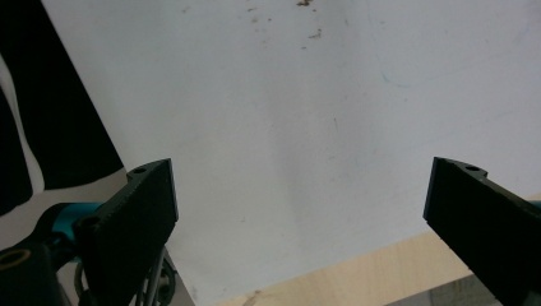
[request] does the spot at pixel [245, 157] sit further than 60 centimetres away from the lens
[reply] Nope
[request] Measured from the camera, is the spot at pixel [379, 101] farther than the spot at pixel [96, 152]?
[reply] Nope
[request] Find the distance between the spot at pixel [274, 14] and the camera. Answer in cm.
[reply] 27.8 centimetres
[request] Estimate depth: the spot at pixel [512, 125]. Answer in cm.
[reply] 33.5 centimetres
[request] Distance from the spot at pixel [512, 125] to the spot at pixel [96, 152]? Answer in cm.
[reply] 54.0 centimetres
[request] Determine whether the spot at pixel [425, 165] is positioned at a distance of less than 15 centimetres from the camera.
[reply] Nope
[request] What's the camera depth reading for the spot at pixel [324, 251]? Answer in cm.
[reply] 35.1 centimetres
